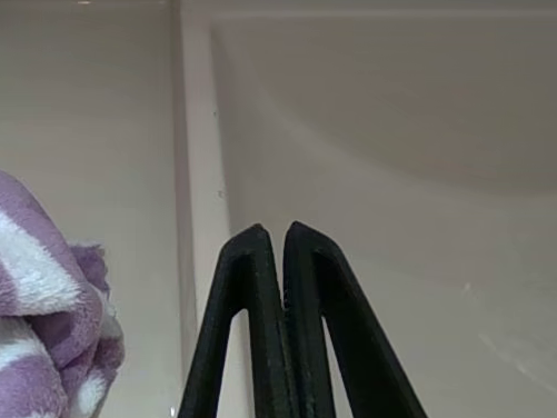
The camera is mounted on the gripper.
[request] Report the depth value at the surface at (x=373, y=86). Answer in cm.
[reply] 45.4 cm.
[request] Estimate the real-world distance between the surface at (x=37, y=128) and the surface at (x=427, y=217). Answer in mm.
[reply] 246 mm.
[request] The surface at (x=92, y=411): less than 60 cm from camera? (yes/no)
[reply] Yes.
